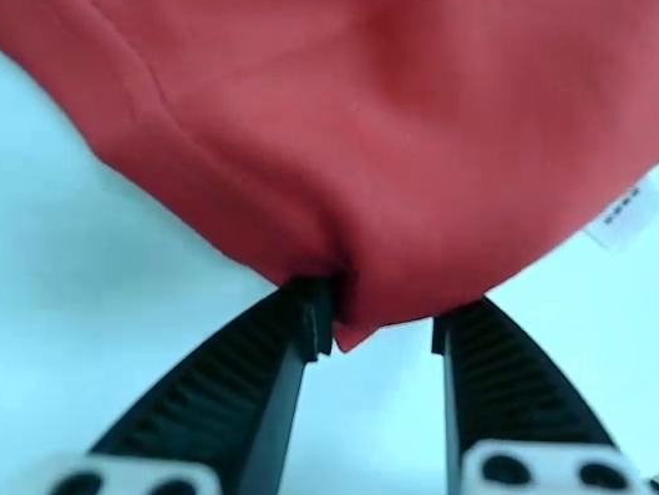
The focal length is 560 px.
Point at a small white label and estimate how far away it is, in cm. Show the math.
Position in the image: (619, 215)
Endpoints: (598, 242), (658, 192)
Span in pixels = sqrt((658 - 598)^2 + (242 - 192)^2) = 78 px
Real span: about 1.7 cm
Depth = focal length * real span / span in pixels = 560 * 1.7 / 78 = 12.2 cm
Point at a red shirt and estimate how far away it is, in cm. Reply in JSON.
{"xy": [375, 100], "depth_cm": 12.3}
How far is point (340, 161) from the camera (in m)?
0.121
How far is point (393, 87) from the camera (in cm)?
12.3
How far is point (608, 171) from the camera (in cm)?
13.3
